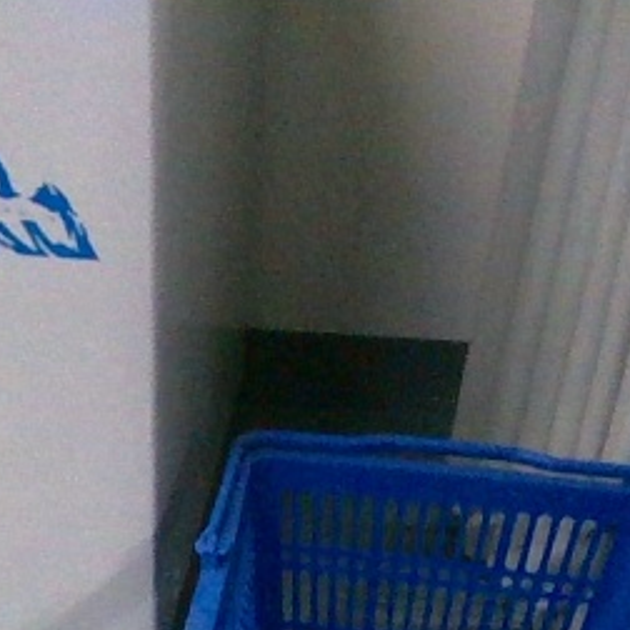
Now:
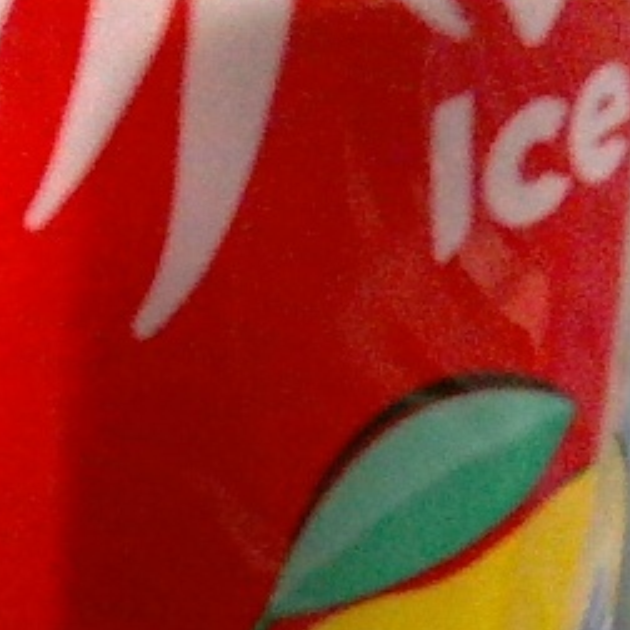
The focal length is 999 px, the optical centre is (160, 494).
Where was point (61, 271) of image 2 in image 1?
out of view
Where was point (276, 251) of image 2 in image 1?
out of view
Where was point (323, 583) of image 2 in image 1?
out of view
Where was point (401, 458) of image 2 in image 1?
out of view
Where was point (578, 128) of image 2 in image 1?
out of view
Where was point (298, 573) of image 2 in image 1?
out of view
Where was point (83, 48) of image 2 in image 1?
out of view
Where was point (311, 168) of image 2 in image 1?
out of view
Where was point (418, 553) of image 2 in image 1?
out of view
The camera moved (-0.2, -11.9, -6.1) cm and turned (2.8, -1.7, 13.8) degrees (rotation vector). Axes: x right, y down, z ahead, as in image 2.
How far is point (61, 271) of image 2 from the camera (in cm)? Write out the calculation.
Same point in image 1: out of view, so can't triangulate
Depth ≈ 5.5 cm
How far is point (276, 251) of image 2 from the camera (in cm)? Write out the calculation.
Same point in image 1: out of view, so can't triangulate
Depth ≈ 5.6 cm
